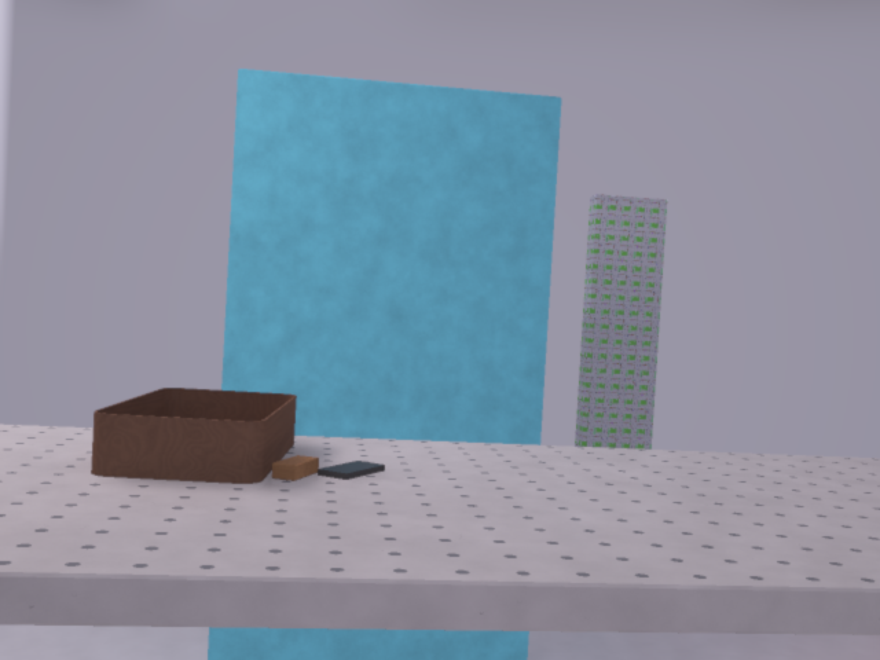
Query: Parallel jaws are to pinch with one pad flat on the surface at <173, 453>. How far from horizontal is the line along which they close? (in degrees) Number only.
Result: 0
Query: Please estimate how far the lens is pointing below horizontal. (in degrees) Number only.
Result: 2
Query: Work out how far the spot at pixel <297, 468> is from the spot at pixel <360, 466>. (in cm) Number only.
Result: 8
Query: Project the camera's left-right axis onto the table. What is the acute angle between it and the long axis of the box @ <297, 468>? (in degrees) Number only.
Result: 73
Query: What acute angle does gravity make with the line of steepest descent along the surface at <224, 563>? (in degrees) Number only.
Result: 90
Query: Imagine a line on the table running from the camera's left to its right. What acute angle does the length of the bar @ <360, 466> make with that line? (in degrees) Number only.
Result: 61
